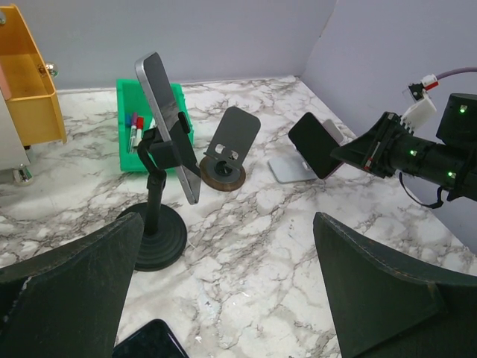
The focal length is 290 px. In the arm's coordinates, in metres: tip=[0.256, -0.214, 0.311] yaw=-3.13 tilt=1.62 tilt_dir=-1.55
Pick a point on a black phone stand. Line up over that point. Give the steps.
Black phone stand: at (165, 236)
Going straight down, the gripper lands at: (165, 354)
Gap right in the picture ≈ -0.028 m
Gap up in the picture ≈ 0.151 m
Picture right, in the arm's axes = (cos(yaw), sin(yaw)) = (cos(-3.13), sin(-3.13)) = (-1.000, -0.012)
Picture up, in the arm's axes = (-sin(yaw), cos(yaw)) = (0.012, -1.000)
Move = gap right × picture right + gap up × picture up = -0.028 × (-1.000, -0.012) + 0.151 × (0.012, -1.000) = (0.030, -0.151) m
New position = tip + move = (0.256, -0.214) + (0.030, -0.151) = (0.286, -0.365) m
Distance to move = √(0.030² + (-0.151)²) = 0.154 m
Already lined up (within 0.02 m)? 0.154 ≥ 0.02, so no
